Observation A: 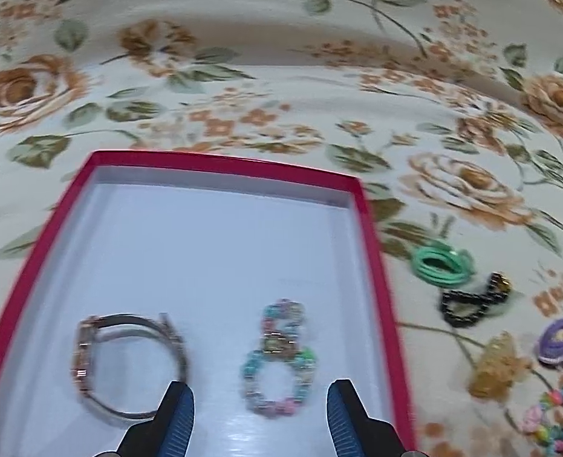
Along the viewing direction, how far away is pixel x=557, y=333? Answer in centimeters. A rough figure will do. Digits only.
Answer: 24
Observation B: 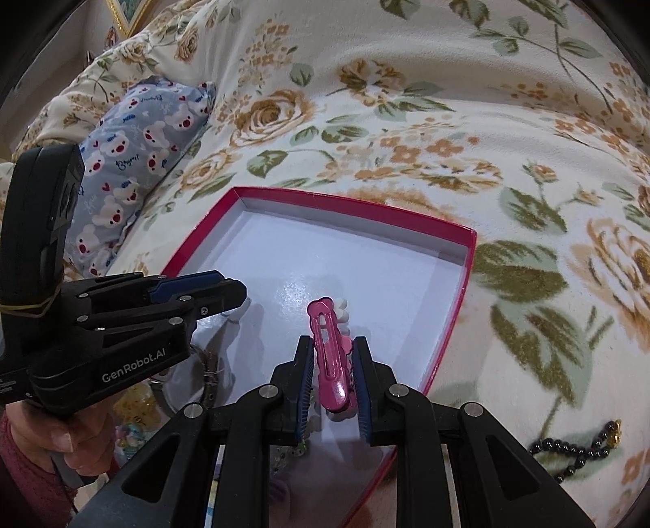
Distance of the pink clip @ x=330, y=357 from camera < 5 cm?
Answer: no
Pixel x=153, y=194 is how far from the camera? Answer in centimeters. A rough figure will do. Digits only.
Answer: 46
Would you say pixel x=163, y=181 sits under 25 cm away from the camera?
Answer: no
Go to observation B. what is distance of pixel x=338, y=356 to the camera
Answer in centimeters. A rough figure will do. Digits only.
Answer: 11
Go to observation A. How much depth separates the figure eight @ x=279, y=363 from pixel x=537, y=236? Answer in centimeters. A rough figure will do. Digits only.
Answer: 13
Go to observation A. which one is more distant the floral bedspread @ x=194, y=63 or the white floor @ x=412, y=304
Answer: floral bedspread
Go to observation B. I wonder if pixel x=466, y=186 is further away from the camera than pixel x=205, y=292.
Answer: yes
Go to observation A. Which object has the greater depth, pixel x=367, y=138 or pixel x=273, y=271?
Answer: pixel x=367, y=138
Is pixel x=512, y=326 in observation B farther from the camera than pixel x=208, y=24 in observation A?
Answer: no
